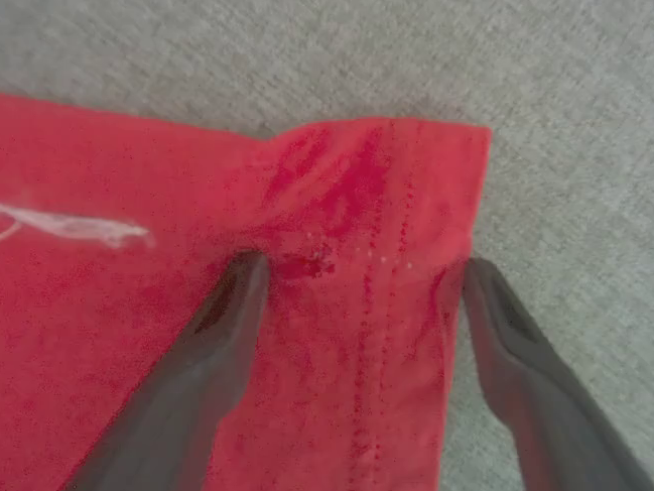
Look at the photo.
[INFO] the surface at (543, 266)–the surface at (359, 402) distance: 1.9 inches.
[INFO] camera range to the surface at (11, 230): 3.7 inches.
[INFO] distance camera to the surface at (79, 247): 3.8 inches.
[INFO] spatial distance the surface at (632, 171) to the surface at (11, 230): 5.0 inches.
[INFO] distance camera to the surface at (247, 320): 3.4 inches.
